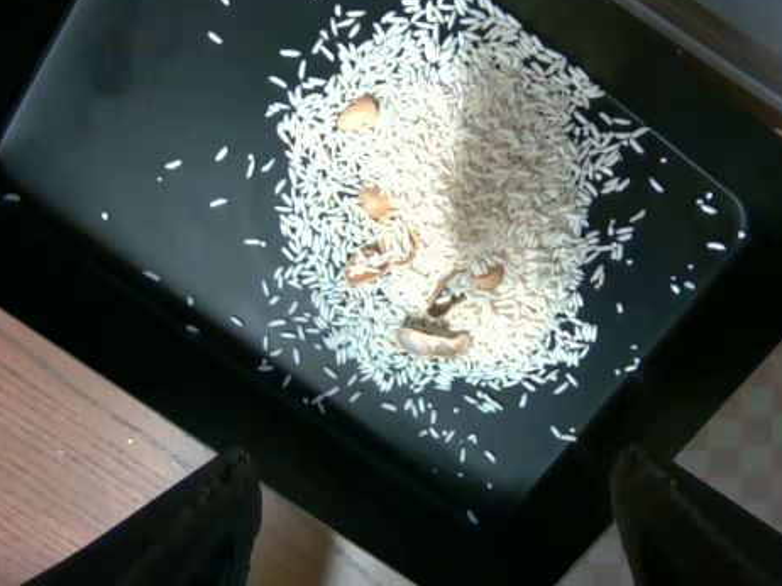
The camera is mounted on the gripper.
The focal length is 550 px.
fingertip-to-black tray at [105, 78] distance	7.5 in.
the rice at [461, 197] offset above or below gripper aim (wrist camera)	0.5 in up.
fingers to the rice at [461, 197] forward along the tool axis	4.8 in.
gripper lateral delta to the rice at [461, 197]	0.5 in right.
